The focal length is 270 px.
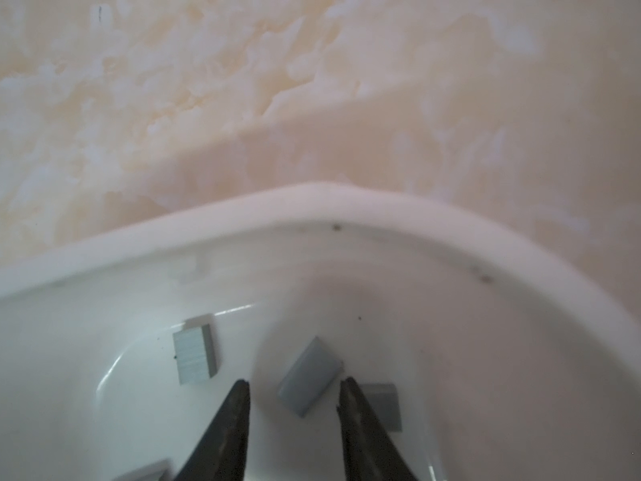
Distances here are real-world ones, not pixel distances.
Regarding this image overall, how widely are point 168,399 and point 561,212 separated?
0.520 feet

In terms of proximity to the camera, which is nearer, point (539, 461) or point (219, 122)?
point (539, 461)

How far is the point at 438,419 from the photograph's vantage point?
0.313 feet

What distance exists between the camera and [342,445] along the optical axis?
9.4cm

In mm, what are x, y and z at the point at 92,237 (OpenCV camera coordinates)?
(-104, -1, 112)

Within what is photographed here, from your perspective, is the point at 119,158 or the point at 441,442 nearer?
the point at 441,442

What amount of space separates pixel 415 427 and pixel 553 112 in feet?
0.384

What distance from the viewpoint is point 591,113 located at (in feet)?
0.355

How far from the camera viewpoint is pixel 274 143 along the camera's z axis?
11.2cm

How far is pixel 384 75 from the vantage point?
0.113 m

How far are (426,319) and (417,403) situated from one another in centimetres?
2.7

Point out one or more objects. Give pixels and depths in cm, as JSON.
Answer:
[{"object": "staple block", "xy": [308, 377], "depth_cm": 9.8}]

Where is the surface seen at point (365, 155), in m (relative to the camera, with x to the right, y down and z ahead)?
(0.017, -0.032, 0.110)

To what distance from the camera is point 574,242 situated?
0.339 feet

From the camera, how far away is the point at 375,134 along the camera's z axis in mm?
110

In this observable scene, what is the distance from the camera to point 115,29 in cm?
12.2

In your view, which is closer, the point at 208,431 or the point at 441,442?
the point at 208,431

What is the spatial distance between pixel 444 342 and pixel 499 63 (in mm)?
101
